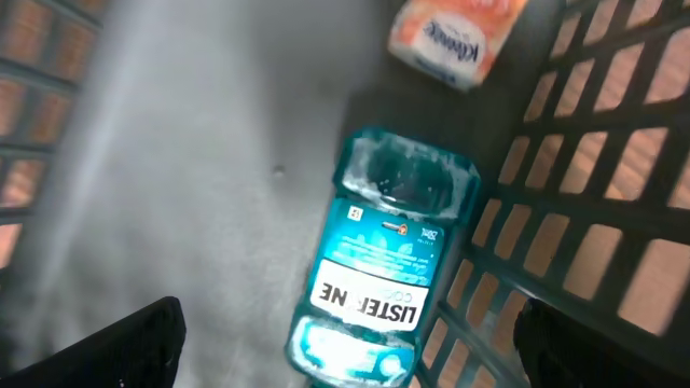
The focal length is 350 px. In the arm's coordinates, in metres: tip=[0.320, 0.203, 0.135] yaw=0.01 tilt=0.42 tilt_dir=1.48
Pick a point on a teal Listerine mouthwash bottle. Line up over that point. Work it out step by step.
Teal Listerine mouthwash bottle: pixel (385, 259)
Spot straight below the gripper: (338, 252)
Error right in the image ~ 0.024 m
Error up in the image ~ -0.002 m
Image right, in the arm's axes = (cos(yaw), sin(yaw)) = (cos(0.01), sin(0.01)) = (1.000, 0.010)
Image up, in the arm's axes = (-sin(yaw), cos(yaw)) = (-0.010, 1.000)
Move = error right * image right + error up * image up = 0.024 * (1.000, 0.010) + (-0.002) * (-0.010, 1.000) = (0.024, -0.002) m
Target = tip + move = (0.320, 0.203) + (0.024, -0.002) = (0.344, 0.201) m
Distance to move = sqrt(0.024**2 + (-0.002)**2) = 0.024 m
Lined up already (within 0.02 m)? 0.024 >= 0.02, so no
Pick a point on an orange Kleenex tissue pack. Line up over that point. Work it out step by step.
Orange Kleenex tissue pack: pixel (458, 31)
Spot straight below the gripper: (338, 252)
Error right in the image ~ 0.063 m
Error up in the image ~ 0.119 m
Image right, in the arm's axes = (cos(yaw), sin(yaw)) = (cos(0.01), sin(0.01)) = (1.000, 0.010)
Image up, in the arm's axes = (-sin(yaw), cos(yaw)) = (-0.010, 1.000)
Move = error right * image right + error up * image up = 0.063 * (1.000, 0.010) + 0.119 * (-0.010, 1.000) = (0.062, 0.120) m
Target = tip + move = (0.320, 0.203) + (0.062, 0.120) = (0.382, 0.323) m
Distance to move = sqrt(0.062**2 + 0.120**2) = 0.135 m
Lined up already (within 0.02 m)? 0.135 >= 0.02, so no
